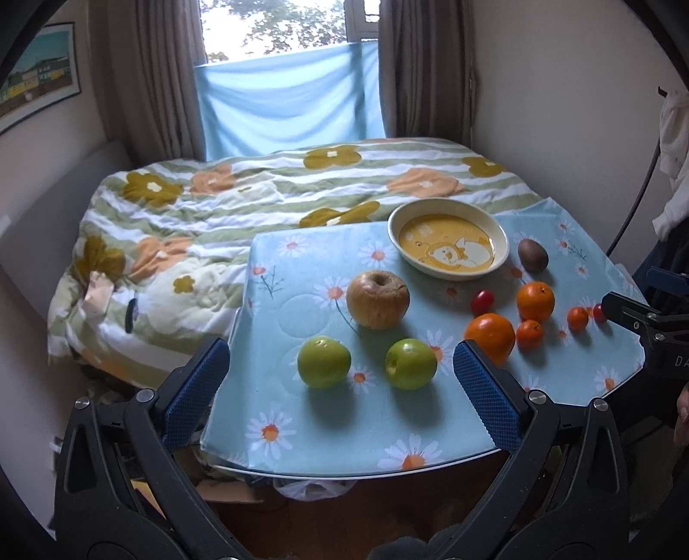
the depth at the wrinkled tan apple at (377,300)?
Roughly 275 mm.
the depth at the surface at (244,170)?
Roughly 1108 mm.
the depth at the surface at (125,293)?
Roughly 641 mm.
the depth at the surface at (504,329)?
Roughly 238 mm.
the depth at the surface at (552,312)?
Roughly 266 mm.
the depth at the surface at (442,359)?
Roughly 275 mm.
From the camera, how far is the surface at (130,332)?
Roughly 541 mm.
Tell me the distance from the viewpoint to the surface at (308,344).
Roughly 255 mm.
